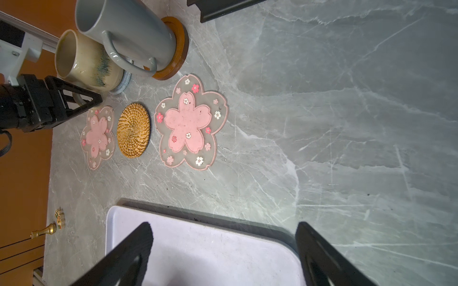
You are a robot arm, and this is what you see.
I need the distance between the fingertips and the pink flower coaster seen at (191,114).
around 20.6 cm
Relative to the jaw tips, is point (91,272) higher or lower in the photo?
lower
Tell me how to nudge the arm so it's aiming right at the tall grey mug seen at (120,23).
left 13.5 cm; up 12.1 cm
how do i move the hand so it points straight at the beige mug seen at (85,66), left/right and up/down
left 24.9 cm; up 7.0 cm
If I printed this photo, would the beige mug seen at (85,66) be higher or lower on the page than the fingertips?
higher
